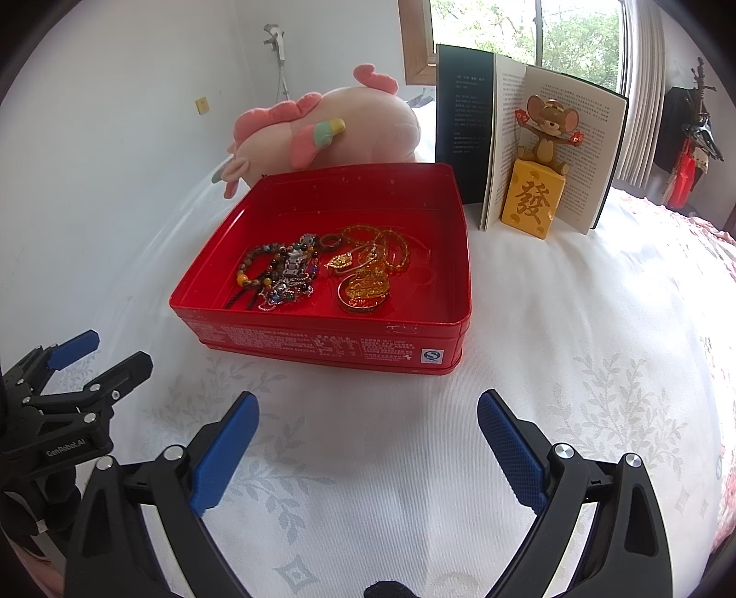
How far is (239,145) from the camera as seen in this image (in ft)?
1.078

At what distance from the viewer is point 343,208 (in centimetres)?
36.4

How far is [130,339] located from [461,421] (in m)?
0.407

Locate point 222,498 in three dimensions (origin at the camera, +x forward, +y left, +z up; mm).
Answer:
(166, 114, -146)

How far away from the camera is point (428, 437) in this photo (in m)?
0.184

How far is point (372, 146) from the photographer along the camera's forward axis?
13.22 inches

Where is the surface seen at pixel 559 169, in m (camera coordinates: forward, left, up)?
(0.238, -0.221, 0.166)

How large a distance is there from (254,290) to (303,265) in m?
0.064

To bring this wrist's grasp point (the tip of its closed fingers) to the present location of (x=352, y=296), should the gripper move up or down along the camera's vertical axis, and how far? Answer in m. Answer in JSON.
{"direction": "up", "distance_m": 0.053}

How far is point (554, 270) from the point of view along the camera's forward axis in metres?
0.261

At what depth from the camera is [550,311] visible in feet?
0.755

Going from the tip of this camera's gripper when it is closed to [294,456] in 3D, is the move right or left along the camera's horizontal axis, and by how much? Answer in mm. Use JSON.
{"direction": "left", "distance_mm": 56}

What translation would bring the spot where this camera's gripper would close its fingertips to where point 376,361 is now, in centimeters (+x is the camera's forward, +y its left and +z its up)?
(7.9, -0.6, 0.1)

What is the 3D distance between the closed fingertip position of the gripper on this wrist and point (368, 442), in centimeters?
8.1

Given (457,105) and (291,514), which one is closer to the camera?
(291,514)

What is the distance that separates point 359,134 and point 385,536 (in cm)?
42.4

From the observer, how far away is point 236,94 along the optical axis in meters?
1.161

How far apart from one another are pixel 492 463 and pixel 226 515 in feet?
0.669

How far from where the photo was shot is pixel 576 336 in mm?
209

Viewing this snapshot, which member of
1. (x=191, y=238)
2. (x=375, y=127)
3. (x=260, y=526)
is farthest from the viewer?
(x=191, y=238)

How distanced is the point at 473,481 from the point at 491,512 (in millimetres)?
28

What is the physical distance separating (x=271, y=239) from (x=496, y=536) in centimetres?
39.5

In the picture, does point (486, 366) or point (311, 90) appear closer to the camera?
point (486, 366)

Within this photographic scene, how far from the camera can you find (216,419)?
0.210 metres

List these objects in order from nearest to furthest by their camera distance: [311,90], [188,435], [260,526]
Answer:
[260,526] < [188,435] < [311,90]

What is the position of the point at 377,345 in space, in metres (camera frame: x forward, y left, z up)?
(0.190, -0.007, -0.021)
